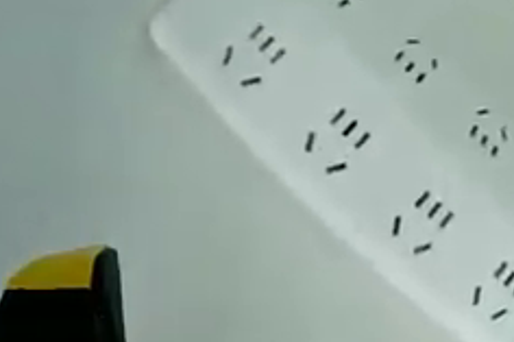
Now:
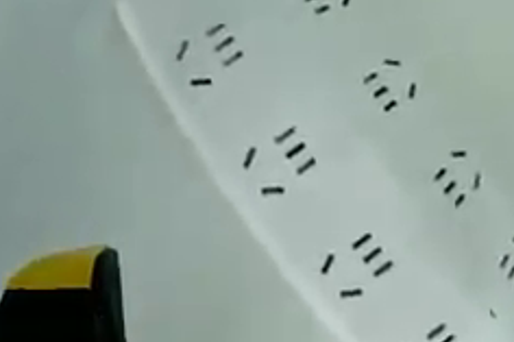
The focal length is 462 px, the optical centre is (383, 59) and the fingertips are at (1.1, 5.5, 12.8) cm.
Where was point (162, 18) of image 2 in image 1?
[202, 29]
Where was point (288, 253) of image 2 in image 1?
[356, 224]
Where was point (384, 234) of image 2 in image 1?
[439, 189]
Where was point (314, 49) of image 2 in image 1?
[345, 38]
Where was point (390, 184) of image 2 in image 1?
[433, 146]
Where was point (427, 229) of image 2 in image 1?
[472, 180]
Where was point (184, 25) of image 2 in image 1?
[225, 32]
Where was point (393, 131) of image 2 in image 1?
[426, 100]
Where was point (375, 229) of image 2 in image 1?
[431, 187]
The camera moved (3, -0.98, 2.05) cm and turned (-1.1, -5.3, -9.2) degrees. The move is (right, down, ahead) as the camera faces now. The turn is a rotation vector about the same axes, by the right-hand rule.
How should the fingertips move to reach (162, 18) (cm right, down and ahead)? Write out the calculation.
Same point in image 1: (202, 29)
Lens distortion: too large to triangulate
Estimated depth: about 16.1 cm
Right of the camera: about -8.4 cm
Down from the camera: about -1.5 cm
Offset = (right, down, depth) - fingertips = (-8.4, -1.5, 16.1) - (1.1, 5.5, 12.8) = (-9.5, -7.0, 3.3) cm
Between the fingers? no
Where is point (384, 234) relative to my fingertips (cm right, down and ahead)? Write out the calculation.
Same point in image 1: (439, 189)
Lens distortion: small
With the camera's turn undone = (439, 189) rotated by (1.1, 5.3, 9.2) degrees = (461, 192)
Shift in x = 461 - 384 = 77 px
Pixels from centre = 461 - 383 = 78 px
Depth = (focal length * move right - pixels from centre * move ahead) / shift = (462 * 3 - 78 * 2.05) / 77 = (1386 - 159.9) / 77 = 1226.1 / 77 = 15.9 cm
Right of the camera: about 0.0 cm
Down from the camera: about 6.4 cm
Offset = (right, down, depth) - fingertips = (0.0, 6.4, 15.9) - (1.1, 5.5, 12.8) = (-1.1, 0.9, 3.1) cm
Between the fingers? no
